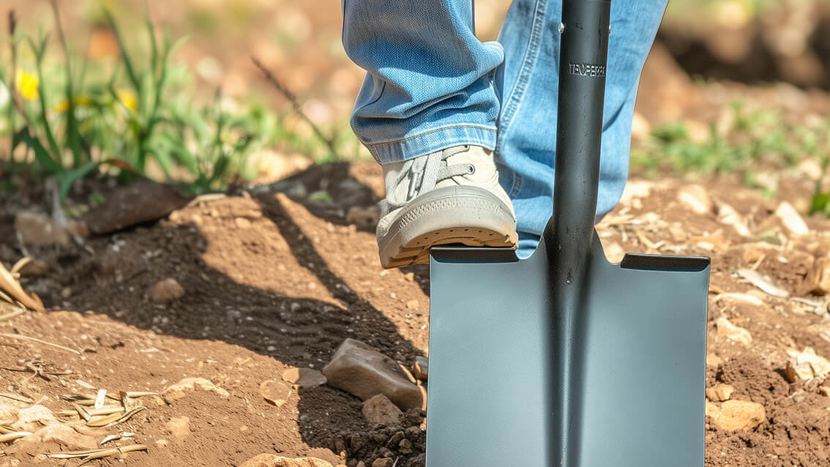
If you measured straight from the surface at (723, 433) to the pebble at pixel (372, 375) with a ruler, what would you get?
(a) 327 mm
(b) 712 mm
a
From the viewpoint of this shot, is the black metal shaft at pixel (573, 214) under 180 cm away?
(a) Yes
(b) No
a
